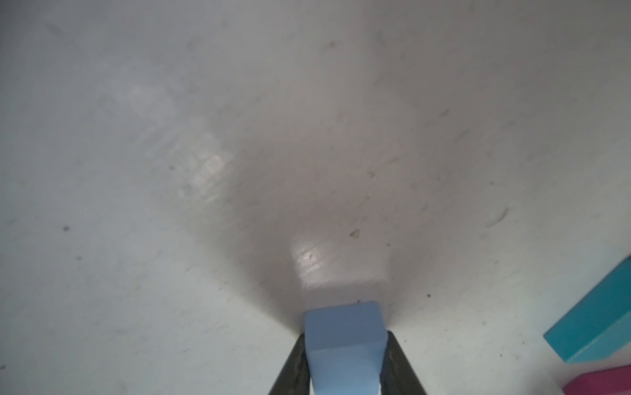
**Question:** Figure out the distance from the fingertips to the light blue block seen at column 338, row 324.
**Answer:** 2.1 cm.

